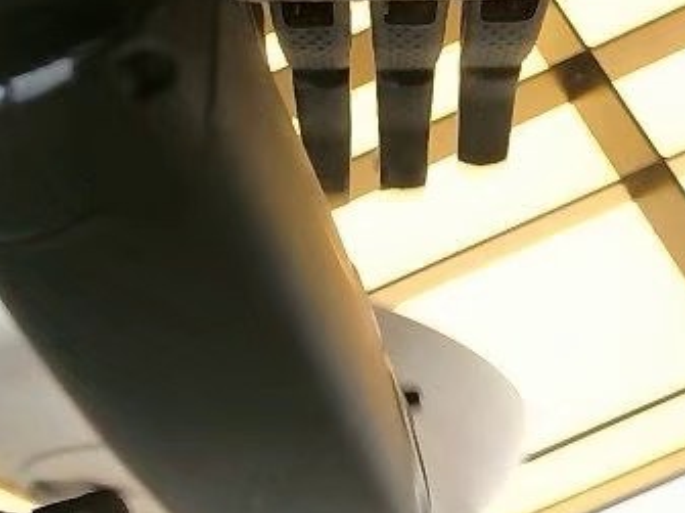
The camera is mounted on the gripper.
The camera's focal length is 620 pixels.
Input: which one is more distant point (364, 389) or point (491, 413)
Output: point (491, 413)
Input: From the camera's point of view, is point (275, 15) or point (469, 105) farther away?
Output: point (469, 105)
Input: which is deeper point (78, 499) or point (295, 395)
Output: point (78, 499)
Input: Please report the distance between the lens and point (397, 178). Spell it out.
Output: seventeen centimetres
